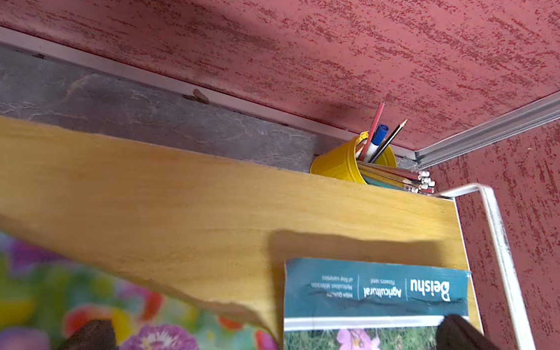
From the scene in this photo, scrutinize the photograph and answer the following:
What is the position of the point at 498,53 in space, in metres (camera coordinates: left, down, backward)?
(-0.317, -0.167, -0.482)

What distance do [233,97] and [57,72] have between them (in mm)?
258

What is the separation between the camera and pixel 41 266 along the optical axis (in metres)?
0.096

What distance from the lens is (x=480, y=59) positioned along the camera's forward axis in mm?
495

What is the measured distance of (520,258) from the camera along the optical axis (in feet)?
2.091

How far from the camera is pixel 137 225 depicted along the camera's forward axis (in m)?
0.114

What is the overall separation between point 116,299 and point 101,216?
2.4 cm

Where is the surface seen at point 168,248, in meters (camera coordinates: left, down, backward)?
(0.038, 0.023, -0.117)

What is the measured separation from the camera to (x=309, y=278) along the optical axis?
13.7cm

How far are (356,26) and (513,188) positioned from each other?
0.466 meters

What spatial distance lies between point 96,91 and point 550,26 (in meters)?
0.604

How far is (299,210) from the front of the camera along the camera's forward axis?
0.150 m

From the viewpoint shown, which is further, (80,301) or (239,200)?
(239,200)

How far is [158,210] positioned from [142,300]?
1.06 inches

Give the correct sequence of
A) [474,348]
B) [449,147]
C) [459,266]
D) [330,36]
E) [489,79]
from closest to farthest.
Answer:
1. [474,348]
2. [459,266]
3. [330,36]
4. [489,79]
5. [449,147]

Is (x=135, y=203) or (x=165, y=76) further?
(x=165, y=76)

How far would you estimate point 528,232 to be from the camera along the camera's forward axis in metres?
0.631

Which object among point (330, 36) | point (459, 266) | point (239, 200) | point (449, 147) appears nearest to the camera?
point (239, 200)

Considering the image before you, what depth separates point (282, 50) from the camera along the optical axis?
468 mm

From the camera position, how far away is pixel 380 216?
0.176 meters

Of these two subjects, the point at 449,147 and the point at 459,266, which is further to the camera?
the point at 449,147

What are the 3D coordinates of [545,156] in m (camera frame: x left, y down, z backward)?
(-0.480, -0.034, -0.618)

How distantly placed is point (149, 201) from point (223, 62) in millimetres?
413
